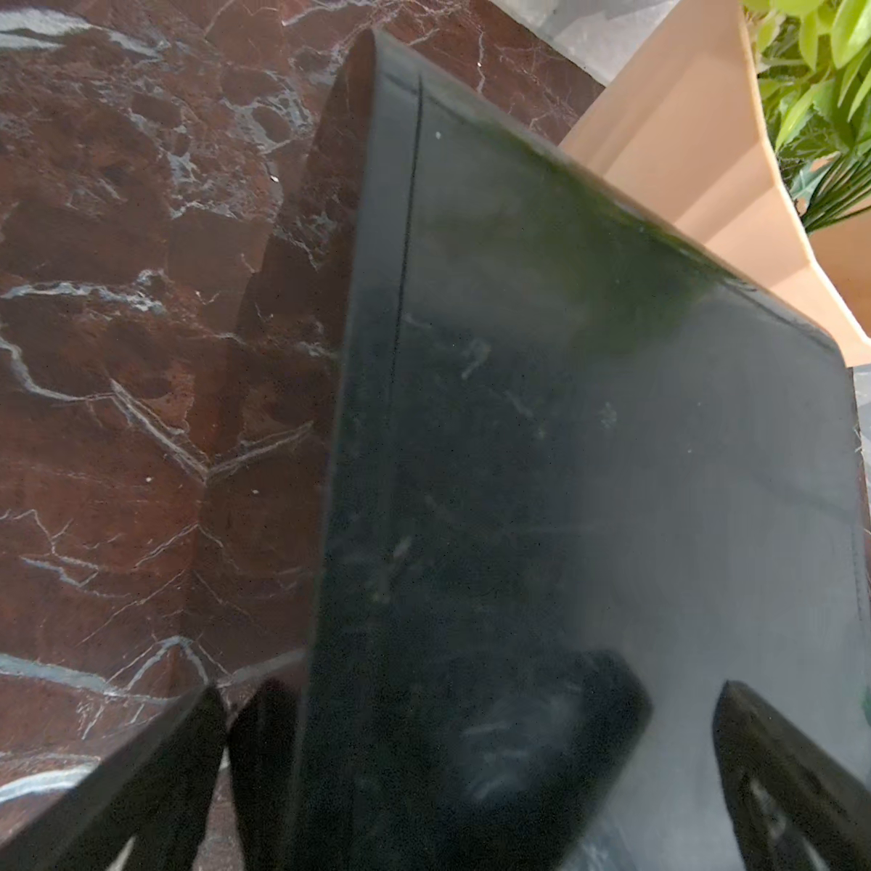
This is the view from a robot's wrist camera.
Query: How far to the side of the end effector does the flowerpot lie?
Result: 86 mm to the right
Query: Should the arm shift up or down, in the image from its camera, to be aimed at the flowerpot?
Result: up
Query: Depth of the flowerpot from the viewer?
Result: 204 mm
